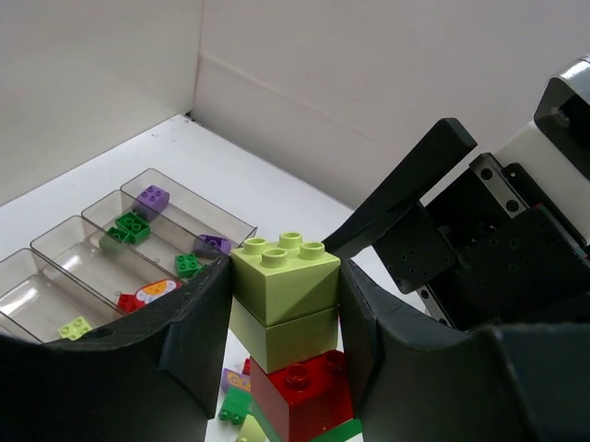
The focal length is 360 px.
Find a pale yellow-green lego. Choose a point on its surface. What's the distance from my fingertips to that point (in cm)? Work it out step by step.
Where the fingertips would meet: pixel (283, 265), depth ≈ 14.9 cm
Pale yellow-green lego: pixel (286, 280), depth ≈ 12.3 cm
Ahead = object depth - fingertip depth = 12.3 - 14.9 = -2.6 cm
Right of the fingertips ≈ 0.2 cm
Down from the fingertips ≈ 0.2 cm
Distance = √(ahead² + right² + down²) = √((-2.6)² + 0.2² + 0.2²) = 2.6 cm
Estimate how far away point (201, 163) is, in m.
0.779
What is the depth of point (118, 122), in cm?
70.9
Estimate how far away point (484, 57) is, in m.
0.597
